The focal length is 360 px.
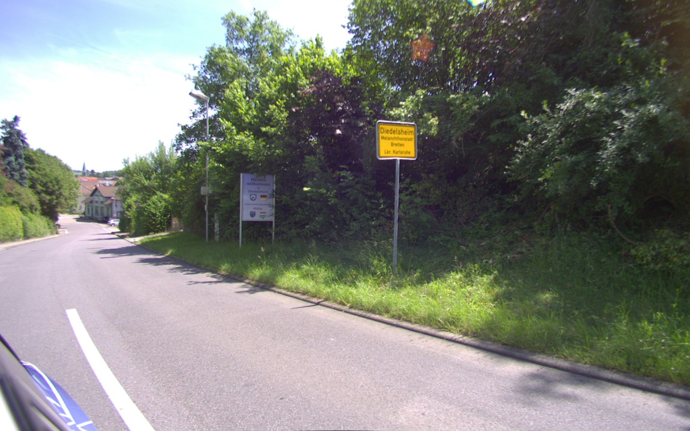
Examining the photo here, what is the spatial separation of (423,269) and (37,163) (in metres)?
75.5

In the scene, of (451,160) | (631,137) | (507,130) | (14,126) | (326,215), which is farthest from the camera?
(14,126)

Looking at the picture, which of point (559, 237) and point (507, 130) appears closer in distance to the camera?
point (559, 237)

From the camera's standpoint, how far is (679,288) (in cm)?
456

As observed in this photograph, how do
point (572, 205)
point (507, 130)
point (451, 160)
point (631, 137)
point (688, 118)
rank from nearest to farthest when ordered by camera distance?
point (688, 118), point (631, 137), point (572, 205), point (507, 130), point (451, 160)

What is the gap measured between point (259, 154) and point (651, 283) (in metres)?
9.61

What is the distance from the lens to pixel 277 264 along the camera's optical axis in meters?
8.66

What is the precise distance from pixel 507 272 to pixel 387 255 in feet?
8.45

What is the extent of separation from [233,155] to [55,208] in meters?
66.4

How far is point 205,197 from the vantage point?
17095mm

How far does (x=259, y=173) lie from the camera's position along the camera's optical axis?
1134 centimetres

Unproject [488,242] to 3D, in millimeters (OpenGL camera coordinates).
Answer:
(2924, -546, -7024)

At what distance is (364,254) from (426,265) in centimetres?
162

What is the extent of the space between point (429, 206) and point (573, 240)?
3.41 m

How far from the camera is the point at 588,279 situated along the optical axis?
5.21m

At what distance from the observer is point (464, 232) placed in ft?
25.6

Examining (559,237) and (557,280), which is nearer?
(557,280)

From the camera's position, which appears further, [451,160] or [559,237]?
[451,160]

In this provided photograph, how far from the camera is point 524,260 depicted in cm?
613

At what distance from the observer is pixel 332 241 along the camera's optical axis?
32.0 feet

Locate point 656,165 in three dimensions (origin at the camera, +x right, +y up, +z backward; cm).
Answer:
(492, 75, -558)

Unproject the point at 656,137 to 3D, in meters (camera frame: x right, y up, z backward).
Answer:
(4.42, 1.04, -5.01)

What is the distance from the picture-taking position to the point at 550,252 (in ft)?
19.4
